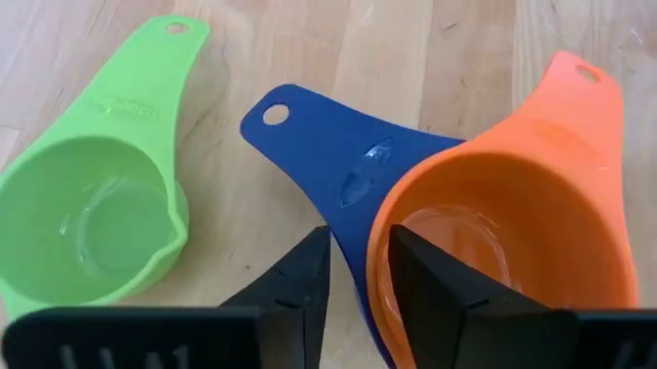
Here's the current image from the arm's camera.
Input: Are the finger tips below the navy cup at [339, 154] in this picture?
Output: Yes.
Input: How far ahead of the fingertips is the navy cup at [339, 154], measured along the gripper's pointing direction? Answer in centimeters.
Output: 1.2 centimeters or so.
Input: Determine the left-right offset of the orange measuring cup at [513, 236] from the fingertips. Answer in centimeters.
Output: Maybe 6.2 centimeters right.
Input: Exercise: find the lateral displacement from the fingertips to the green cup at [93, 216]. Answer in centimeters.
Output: Roughly 11.2 centimeters left for the green cup at [93, 216].
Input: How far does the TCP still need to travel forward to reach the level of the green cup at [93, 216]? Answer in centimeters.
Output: 3.1 centimeters or so.
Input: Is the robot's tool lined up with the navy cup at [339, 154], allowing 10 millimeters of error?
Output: no
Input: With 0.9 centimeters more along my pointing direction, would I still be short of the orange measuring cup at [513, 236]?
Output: yes
